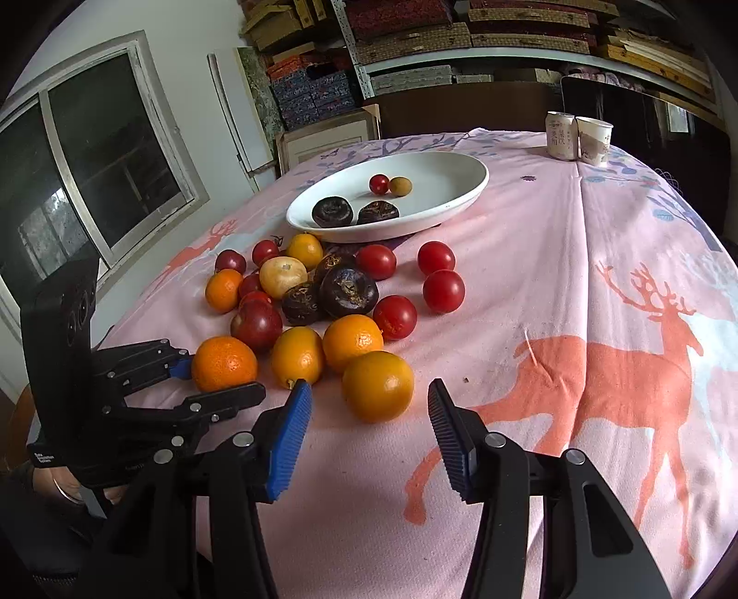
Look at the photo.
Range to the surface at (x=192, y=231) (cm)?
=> 115.9 cm
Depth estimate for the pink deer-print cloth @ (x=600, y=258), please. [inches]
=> 7.3 in
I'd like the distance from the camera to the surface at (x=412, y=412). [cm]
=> 14.3 cm
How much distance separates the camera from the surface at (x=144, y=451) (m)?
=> 0.096 m
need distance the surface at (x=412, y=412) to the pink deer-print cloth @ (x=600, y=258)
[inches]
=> 8.2 in
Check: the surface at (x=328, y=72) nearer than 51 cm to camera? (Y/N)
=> N
